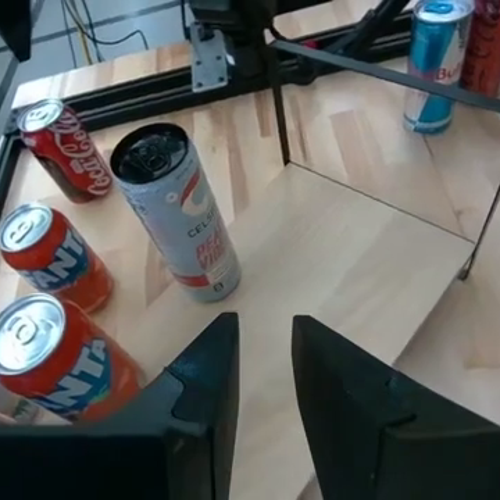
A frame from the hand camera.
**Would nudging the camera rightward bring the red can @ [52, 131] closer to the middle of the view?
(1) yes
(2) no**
(2) no

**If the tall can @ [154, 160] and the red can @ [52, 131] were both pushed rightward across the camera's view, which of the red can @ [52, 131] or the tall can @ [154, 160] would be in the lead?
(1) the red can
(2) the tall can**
(2) the tall can

